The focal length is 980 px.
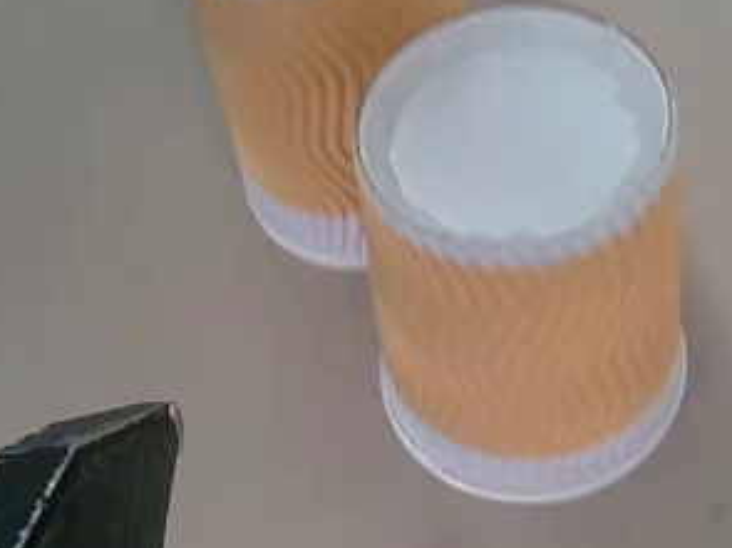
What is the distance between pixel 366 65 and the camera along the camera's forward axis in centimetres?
21.0

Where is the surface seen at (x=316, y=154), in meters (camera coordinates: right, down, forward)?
(-0.011, -0.026, 0.227)

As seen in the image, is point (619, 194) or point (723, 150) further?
point (723, 150)

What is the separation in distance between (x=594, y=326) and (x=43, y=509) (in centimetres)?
12.2

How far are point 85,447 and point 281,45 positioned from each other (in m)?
0.144

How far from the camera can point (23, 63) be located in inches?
13.33

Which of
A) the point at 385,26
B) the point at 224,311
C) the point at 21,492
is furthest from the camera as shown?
the point at 224,311

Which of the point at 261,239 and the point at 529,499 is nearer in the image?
the point at 529,499

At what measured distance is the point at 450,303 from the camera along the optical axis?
6.69 inches

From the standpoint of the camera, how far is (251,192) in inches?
10.30

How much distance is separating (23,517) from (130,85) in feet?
0.897

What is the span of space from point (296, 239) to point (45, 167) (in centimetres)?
9.9

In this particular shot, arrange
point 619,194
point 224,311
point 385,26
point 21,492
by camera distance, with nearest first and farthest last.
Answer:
point 21,492 → point 619,194 → point 385,26 → point 224,311

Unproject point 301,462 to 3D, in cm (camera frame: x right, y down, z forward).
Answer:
(-1.6, 4.6, 23.6)

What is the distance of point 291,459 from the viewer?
0.237 metres

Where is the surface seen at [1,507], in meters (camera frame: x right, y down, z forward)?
(-0.026, 0.016, 0.068)

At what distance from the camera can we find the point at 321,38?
0.205 m

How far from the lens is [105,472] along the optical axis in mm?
78

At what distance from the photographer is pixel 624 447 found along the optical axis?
0.209 meters

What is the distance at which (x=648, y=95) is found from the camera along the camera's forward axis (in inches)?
6.65

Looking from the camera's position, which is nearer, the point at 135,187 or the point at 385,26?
the point at 385,26

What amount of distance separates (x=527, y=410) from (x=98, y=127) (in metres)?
0.187

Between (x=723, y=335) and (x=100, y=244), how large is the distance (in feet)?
0.569
